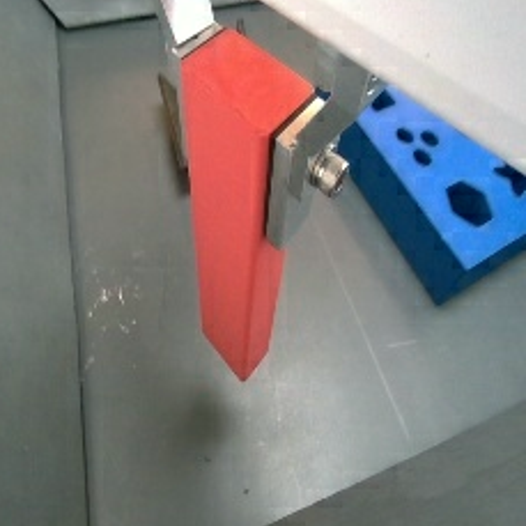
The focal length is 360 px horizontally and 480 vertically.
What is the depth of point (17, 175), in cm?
33.6
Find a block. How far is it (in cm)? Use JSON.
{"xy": [237, 95], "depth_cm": 11.2}
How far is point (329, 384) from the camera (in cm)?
30.8
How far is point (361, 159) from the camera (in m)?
0.392
